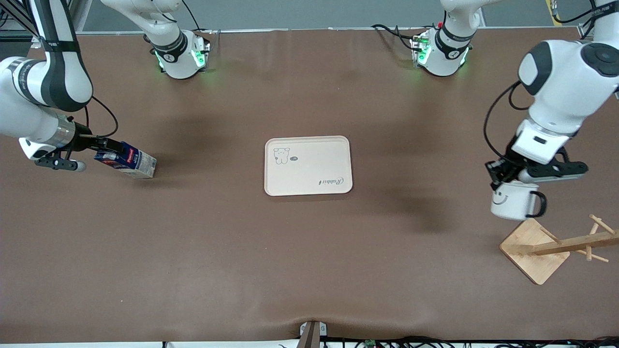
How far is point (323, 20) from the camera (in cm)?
241.0
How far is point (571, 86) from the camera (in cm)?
50.9
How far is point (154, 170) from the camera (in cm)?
114.6
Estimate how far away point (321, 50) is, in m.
1.314
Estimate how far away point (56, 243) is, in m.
1.056
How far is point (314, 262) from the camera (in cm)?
102.7
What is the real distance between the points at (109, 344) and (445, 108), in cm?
137.3
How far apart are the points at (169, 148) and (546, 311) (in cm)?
135.1
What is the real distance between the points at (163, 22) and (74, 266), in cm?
85.4
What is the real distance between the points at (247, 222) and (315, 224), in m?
0.230
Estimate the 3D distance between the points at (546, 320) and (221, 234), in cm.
103.3
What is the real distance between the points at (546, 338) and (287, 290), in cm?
77.1
